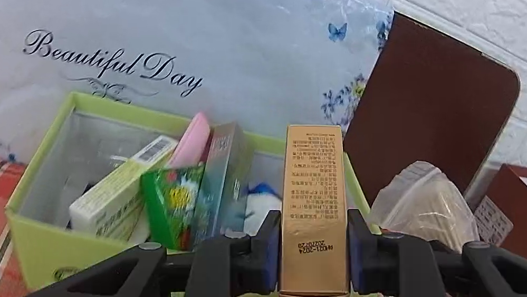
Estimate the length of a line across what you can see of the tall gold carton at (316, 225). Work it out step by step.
Actual span ≈ 2.2 cm
Edges: (280, 225), (346, 225)
Span in the image = 346 - 280 = 66 px
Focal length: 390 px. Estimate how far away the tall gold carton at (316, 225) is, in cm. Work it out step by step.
Depth = focal length · actual span / span in the image = 390 · 2.2 / 66 = 13.0 cm
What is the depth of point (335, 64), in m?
0.363
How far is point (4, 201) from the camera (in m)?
0.269
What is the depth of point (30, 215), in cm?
20.9
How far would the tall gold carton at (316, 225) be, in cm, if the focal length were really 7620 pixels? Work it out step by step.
Depth = focal length · actual span / span in the image = 7620 · 2.2 / 66 = 254.0 cm
